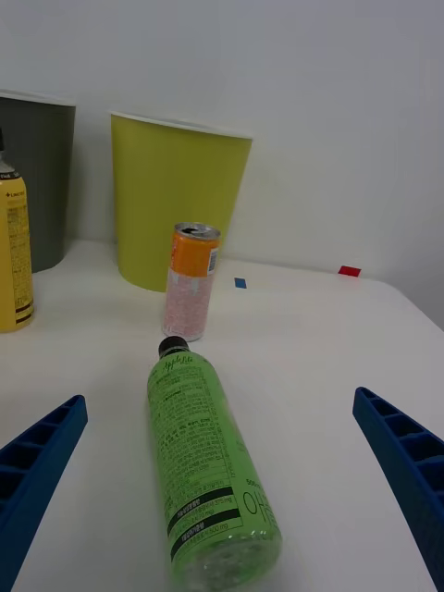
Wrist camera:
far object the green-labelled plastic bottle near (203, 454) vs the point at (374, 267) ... the point at (374, 267)
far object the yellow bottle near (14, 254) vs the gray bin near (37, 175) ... the gray bin
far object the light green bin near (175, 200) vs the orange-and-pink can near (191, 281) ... the light green bin
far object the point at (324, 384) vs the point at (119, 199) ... the point at (119, 199)
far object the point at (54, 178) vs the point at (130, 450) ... the point at (54, 178)
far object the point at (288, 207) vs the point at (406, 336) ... the point at (288, 207)
